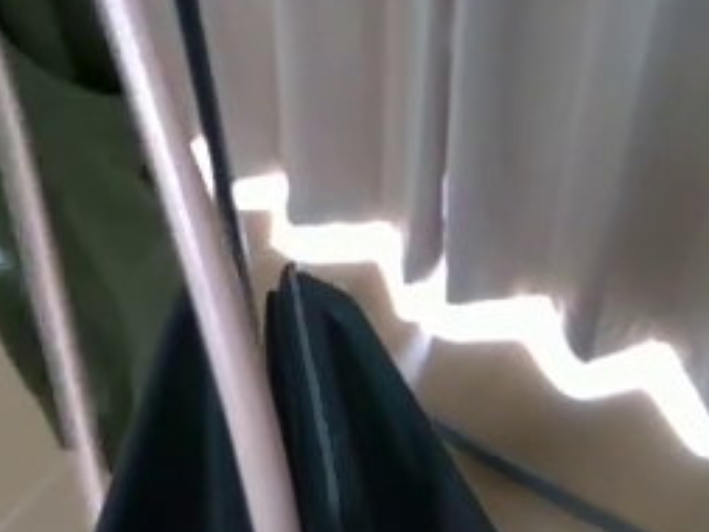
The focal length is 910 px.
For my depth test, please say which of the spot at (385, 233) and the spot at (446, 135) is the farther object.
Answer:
spot at (385, 233)
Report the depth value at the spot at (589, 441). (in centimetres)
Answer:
113.5
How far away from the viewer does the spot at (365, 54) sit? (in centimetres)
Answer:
105.2
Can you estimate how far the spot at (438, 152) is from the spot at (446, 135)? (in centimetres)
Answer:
2.9
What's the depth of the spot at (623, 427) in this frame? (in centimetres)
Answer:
114.3
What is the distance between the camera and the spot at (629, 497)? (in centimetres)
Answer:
109.0
